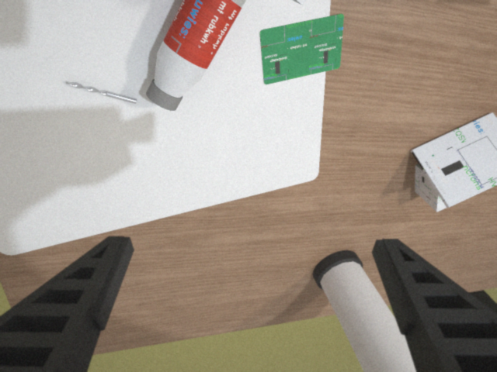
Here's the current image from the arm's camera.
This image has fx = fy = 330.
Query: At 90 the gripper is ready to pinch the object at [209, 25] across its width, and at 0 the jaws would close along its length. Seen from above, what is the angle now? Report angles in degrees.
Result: 55
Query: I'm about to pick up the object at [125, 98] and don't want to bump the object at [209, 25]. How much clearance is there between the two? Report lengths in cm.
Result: 2
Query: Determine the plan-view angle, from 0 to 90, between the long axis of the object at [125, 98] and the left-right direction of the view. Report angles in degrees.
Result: 24
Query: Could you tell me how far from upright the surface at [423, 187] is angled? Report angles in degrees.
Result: 0
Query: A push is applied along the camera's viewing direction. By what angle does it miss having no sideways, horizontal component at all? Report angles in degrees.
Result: 42
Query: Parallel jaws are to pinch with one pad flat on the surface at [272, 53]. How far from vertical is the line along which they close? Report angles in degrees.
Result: 0
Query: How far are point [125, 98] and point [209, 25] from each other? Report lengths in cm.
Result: 11
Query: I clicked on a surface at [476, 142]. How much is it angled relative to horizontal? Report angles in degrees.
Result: 57
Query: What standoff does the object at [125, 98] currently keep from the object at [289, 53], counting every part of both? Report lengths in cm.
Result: 13
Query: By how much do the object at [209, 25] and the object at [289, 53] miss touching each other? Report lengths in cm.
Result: 4
